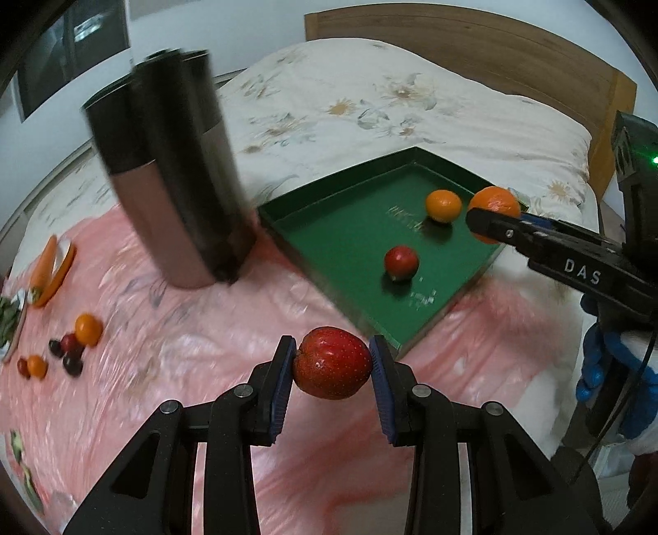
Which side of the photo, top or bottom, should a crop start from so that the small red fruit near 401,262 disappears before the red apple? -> top
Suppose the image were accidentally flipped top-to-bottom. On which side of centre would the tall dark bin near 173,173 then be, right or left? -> left
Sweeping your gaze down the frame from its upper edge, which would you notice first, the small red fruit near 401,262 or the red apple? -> the small red fruit
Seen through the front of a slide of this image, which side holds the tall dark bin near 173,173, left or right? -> left
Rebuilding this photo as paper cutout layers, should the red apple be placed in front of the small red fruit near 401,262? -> yes
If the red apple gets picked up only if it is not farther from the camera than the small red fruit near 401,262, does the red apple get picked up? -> yes
